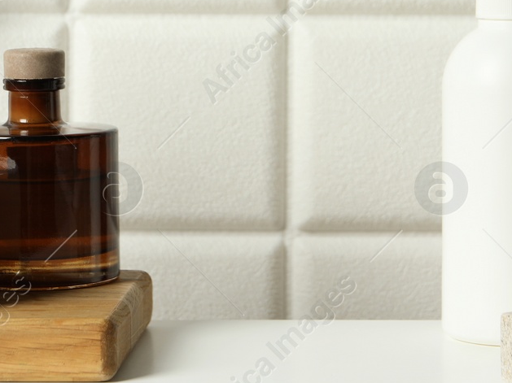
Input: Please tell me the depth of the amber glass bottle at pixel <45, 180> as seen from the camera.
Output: 64.0 cm.
